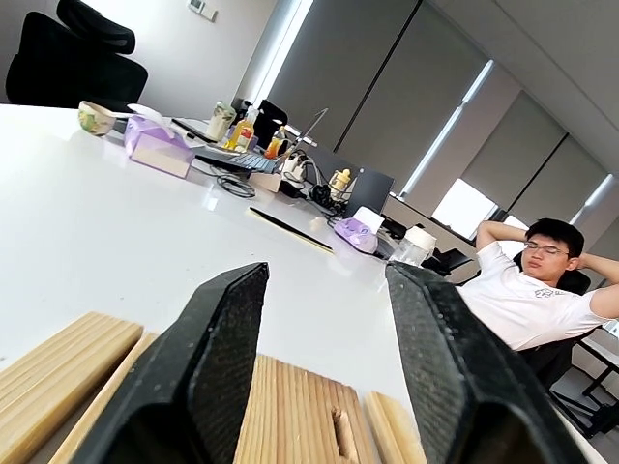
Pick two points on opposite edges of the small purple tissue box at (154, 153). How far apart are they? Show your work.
Actual size ≈ 7.1 cm
Edges: (150, 167), (164, 129)
Size in pixels = √((164 - 150)² + (167 - 129)²) = 40 px
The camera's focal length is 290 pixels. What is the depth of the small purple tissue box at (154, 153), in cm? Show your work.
Distance from the camera = focal length · actual size / size in pixels = 290 · 7.1 / 40 = 51.5 cm
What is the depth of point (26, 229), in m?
0.243
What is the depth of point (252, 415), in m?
0.182
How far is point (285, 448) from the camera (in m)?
0.174
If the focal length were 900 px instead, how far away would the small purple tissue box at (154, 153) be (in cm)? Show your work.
Distance from the camera = focal length · actual size / size in pixels = 900 · 7.1 / 40 = 159.8 cm
